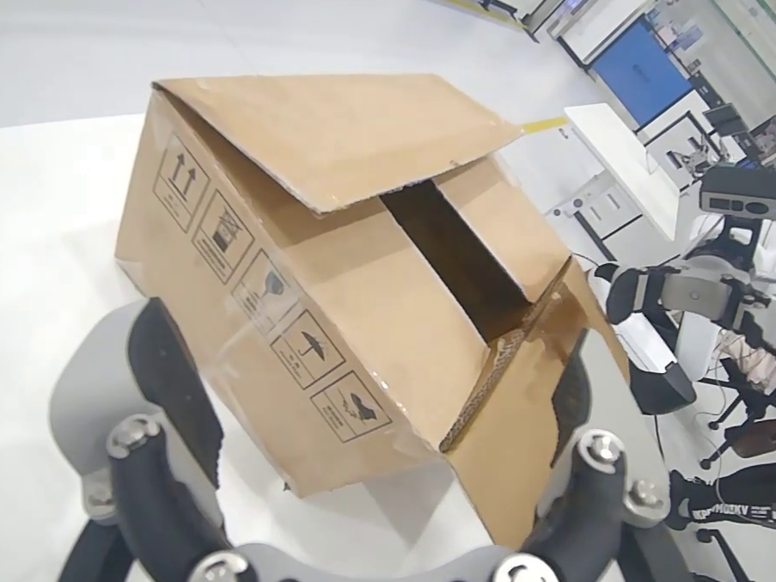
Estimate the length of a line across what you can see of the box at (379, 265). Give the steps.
Physical size ≈ 35.2 cm
Opposite edges: (326, 489), (426, 74)
Size in pixels = sqrt((426 - 326)^2 + (489 - 74)^2) = 427 px
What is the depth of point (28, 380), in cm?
25.0
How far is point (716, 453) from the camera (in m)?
2.23
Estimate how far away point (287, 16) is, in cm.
200.5
